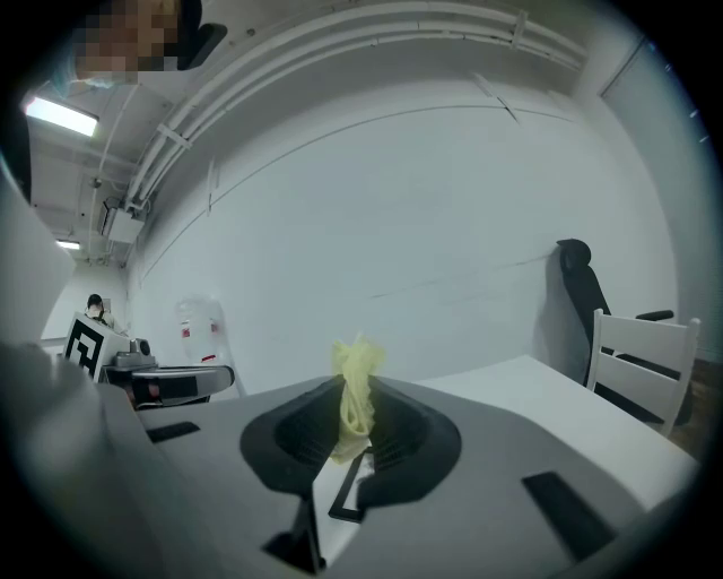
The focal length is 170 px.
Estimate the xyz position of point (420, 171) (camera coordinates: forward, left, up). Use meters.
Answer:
(0.752, -0.311, 0.613)

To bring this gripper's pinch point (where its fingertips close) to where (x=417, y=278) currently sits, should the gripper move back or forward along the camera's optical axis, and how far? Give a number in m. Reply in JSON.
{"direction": "forward", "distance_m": 0.647}

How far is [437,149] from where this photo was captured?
0.73 m

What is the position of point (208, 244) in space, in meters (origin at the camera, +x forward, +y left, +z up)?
(1.103, 1.246, 0.371)

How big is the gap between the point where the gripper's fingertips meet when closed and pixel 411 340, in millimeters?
715

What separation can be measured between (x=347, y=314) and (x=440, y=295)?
444 millimetres

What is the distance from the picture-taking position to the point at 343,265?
838mm

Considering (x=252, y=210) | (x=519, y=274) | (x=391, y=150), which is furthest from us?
(x=252, y=210)

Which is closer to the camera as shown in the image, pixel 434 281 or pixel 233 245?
pixel 434 281

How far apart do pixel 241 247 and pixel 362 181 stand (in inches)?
34.92

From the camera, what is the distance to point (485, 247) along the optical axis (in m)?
0.68

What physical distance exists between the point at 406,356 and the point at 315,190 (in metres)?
1.01

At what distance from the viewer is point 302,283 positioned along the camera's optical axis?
35.02 inches

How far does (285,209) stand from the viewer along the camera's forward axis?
92.6 cm

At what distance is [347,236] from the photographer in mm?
836

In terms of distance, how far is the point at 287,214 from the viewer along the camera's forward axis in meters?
0.92

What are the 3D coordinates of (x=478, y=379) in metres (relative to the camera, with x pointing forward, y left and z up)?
(0.403, -0.340, -0.258)

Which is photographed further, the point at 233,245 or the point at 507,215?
the point at 233,245

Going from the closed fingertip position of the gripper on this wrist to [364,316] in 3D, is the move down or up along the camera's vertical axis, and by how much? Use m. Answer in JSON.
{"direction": "down", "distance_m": 0.071}

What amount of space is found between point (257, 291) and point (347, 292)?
59.3cm

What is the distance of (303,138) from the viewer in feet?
3.00

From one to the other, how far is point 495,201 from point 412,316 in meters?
0.71

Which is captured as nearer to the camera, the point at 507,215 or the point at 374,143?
the point at 507,215

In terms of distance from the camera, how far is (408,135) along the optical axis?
2.514 feet

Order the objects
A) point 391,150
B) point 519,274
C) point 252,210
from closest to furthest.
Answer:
point 519,274
point 391,150
point 252,210

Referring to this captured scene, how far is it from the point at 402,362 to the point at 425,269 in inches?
17.53

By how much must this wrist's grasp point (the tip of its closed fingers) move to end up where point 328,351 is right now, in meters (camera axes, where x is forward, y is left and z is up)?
(0.740, 0.160, -0.262)
